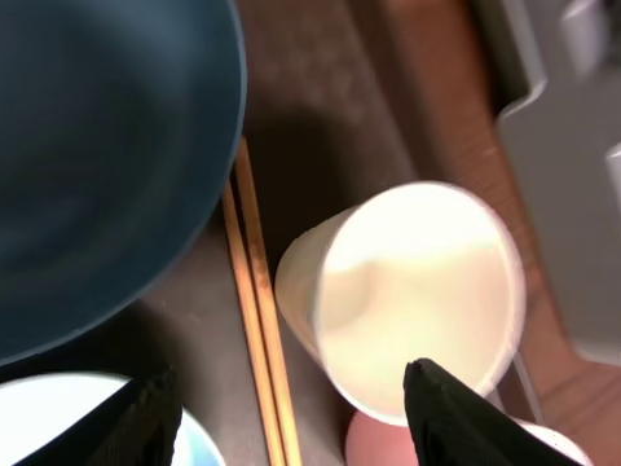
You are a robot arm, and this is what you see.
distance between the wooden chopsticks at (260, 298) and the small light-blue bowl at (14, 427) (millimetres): 107
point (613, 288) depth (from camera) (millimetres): 231
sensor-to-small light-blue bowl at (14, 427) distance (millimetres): 149
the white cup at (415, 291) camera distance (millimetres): 184
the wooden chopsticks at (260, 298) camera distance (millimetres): 198
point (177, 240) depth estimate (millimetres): 145
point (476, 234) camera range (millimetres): 151
